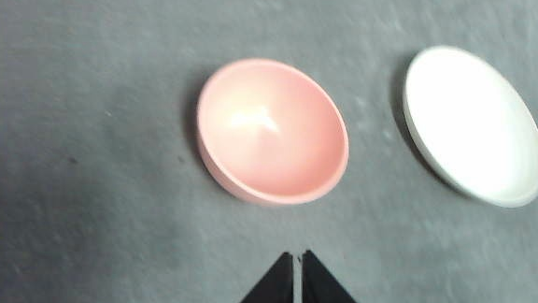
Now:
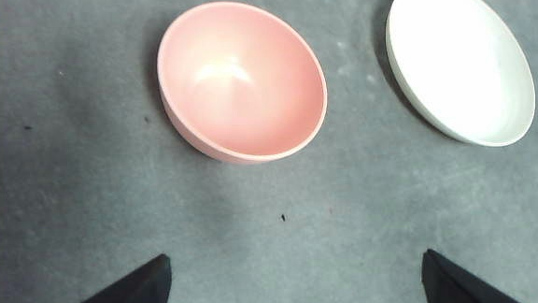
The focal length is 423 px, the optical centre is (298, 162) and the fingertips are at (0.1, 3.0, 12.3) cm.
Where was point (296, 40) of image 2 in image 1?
[321, 96]
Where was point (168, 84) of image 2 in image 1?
[205, 128]
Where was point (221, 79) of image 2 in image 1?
[252, 128]
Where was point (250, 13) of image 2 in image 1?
[281, 70]
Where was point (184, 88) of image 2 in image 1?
[218, 133]
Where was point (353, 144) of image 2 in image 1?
[369, 194]
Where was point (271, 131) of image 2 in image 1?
[294, 176]
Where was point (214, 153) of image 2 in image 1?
[239, 193]
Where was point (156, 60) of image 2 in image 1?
[195, 107]
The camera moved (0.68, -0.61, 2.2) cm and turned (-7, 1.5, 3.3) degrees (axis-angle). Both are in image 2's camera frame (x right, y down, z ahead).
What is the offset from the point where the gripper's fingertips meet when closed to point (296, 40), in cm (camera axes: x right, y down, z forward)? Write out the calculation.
Match in image 1: (321, 96)
Lens distortion: small
Without the rotation = (321, 96) rotated by (7, -1.5, -3.3) degrees = (305, 41)
Shift in x = 305 - 296 = 9 px, too small to triangulate
Depth by eye ≈ 32.7 cm
Right of the camera = (x - centre x) * depth / focal length = (296 - 298) * 32.7 / 423 = -0.2 cm
Down from the camera = (y - centre y) * depth / focal length = (40 - 162) * 32.7 / 423 = -9.4 cm
Offset = (right, down, depth) - fingertips = (-0.2, -9.4, 32.7) - (0.1, 3.0, 12.3) = (-0.3, -12.4, 20.4) cm
Is that point where the fingertips would close? no
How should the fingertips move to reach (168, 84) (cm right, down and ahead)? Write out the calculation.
Match in image 1: (205, 128)
Lens distortion: small
Without the rotation = (205, 128) rotated by (7, -1.5, -3.3) degrees = (188, 81)
Shift in x = 188 - 168 = 20 px
Pixels from centre = 188 - 298 = -110 px
Depth = (focal length * move right - pixels from centre * move ahead) / shift = (423 * 0.68 - (-110) * 2.2) / 20 = (287.64 - (-242)) / 20 = 529.64 / 20 = 26.5 cm
Right of the camera = (x - centre x) * depth / focal length = (168 - 298) * 26.5 / 423 = -8.1 cm
Down from the camera = (y - centre y) * depth / focal length = (84 - 162) * 26.5 / 423 = -4.9 cm
Offset = (right, down, depth) - fingertips = (-8.1, -4.9, 26.5) - (0.1, 3.0, 12.3) = (-8.2, -7.9, 14.2) cm
Is that point where the fingertips would close? no
